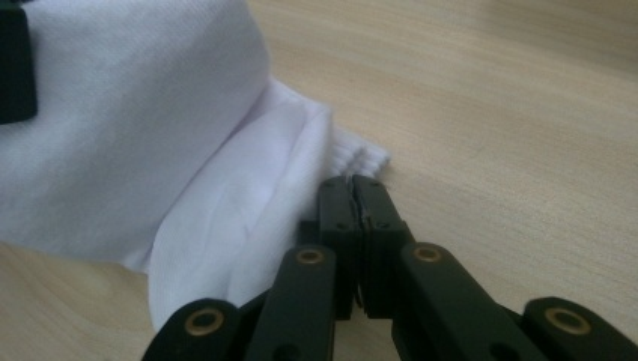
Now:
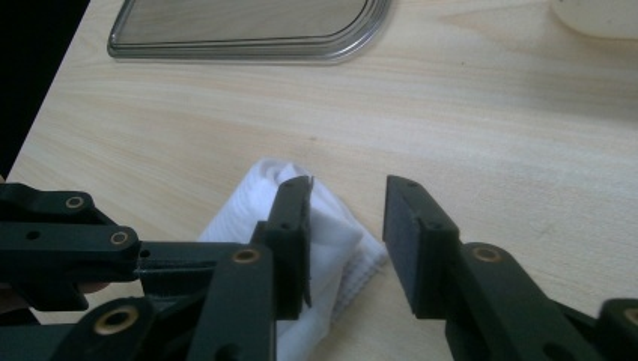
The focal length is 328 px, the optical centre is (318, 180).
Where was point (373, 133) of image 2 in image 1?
[321, 38]
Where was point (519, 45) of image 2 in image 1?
out of view
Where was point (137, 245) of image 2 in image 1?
on the gripper
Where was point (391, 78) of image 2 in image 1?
out of view
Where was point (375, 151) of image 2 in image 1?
[320, 56]
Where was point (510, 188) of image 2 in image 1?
[453, 106]
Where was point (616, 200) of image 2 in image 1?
[544, 124]
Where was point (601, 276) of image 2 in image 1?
[522, 192]
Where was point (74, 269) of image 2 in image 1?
moved
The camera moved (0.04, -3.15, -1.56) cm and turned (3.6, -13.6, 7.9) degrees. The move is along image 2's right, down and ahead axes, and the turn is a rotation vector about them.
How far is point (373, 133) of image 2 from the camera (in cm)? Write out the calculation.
In image 1: (321, 38)
Lens distortion: small
With the camera's turn undone = (321, 38) rotated by (-3.6, 13.6, -7.9) degrees = (381, 54)
Shift in y = 54 - 133 = -79 px
Pixels from centre = 54 - 180 = -126 px
Depth = (focal length × move down - pixels from centre × move ahead) / shift = (328 × (-3.15) - (-126) × (-1.56)) / (-79) = (-1033.2 - 196.56) / (-79) = -1229.76 / (-79) = 15.6 cm
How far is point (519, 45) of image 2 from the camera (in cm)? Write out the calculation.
In image 1: out of view, so can't triangulate
Depth by eye ≈ 13.3 cm
